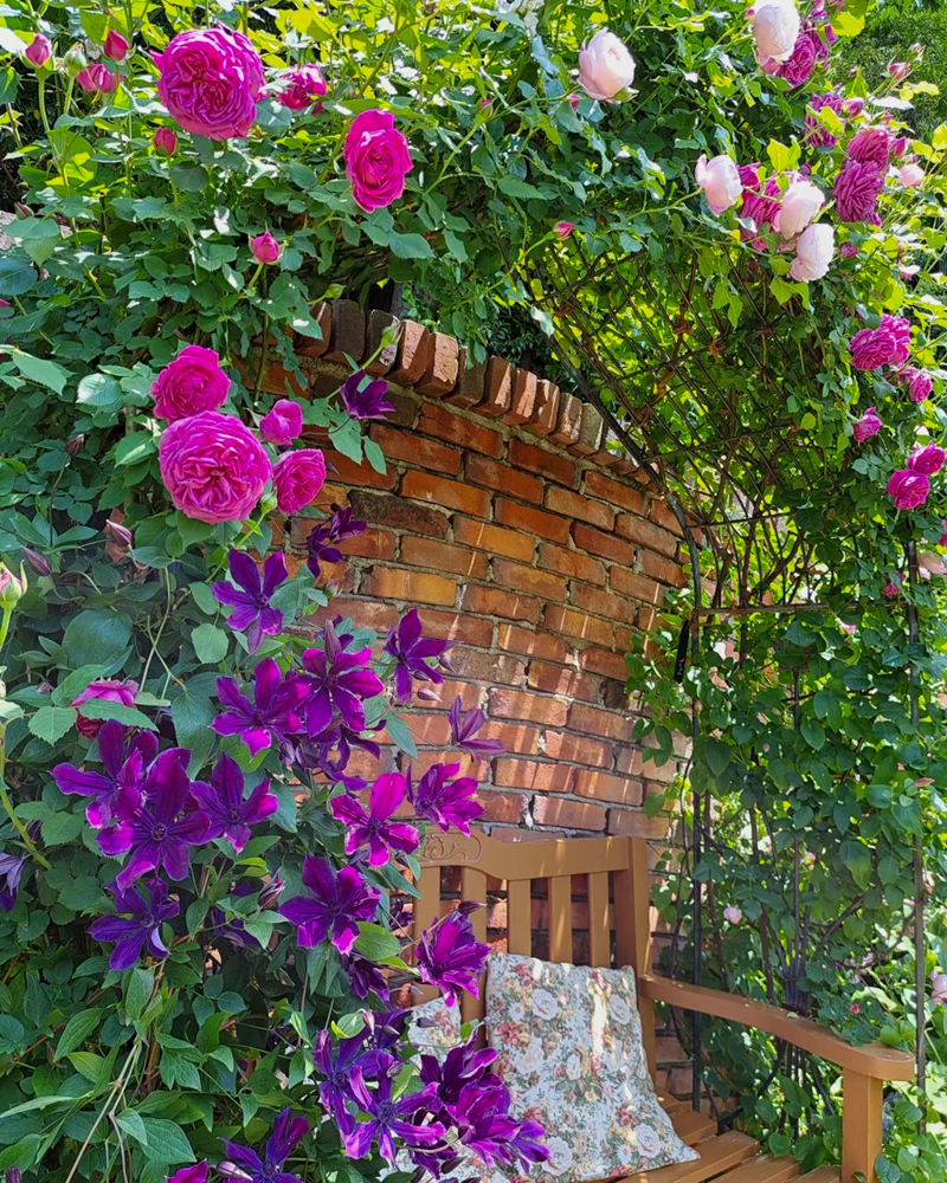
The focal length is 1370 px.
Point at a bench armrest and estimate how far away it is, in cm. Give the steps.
Location: (783, 1028)
Opposite edges: (638, 978), (913, 1073)
Size in pixels = √((913 - 638)² + (1073 - 978)²) = 291 px
Actual size ≈ 48.6 cm
Distance = focal length · actual size / size in pixels = 1370 · 48.6 / 291 = 228.8 cm
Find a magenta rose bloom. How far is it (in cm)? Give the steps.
Location: (211, 82)
Opposite edges: (187, 30), (236, 135)
Size in pixels = √((236 - 187)² + (135 - 30)²) = 116 px
Actual size ≈ 11.5 cm
Distance = focal length · actual size / size in pixels = 1370 · 11.5 / 116 = 135.8 cm
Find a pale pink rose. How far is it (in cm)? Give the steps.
Location: (605, 66)
Opposite edges: (604, 28), (606, 102)
Size in pixels = √((606 - 604)² + (102 - 28)²) = 74 px
Actual size ≈ 8.1 cm
Distance = focal length · actual size / size in pixels = 1370 · 8.1 / 74 = 150.0 cm
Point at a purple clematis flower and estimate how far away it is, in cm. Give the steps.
Location: (156, 822)
Opposite edges: (126, 890), (186, 751)
Size in pixels = √((186 - 126)² + (890 - 751)²) = 151 px
Actual size ≈ 14.0 cm
Distance = focal length · actual size / size in pixels = 1370 · 14.0 / 151 = 127.0 cm
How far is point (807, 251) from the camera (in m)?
1.850
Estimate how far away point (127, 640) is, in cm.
138.8
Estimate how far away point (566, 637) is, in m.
2.573
